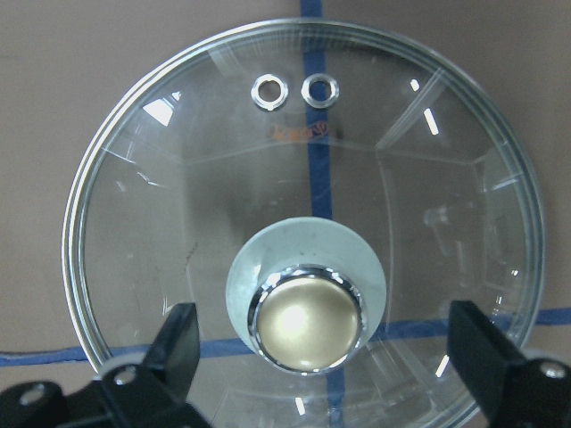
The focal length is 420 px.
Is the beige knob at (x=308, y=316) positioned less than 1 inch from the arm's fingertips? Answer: yes
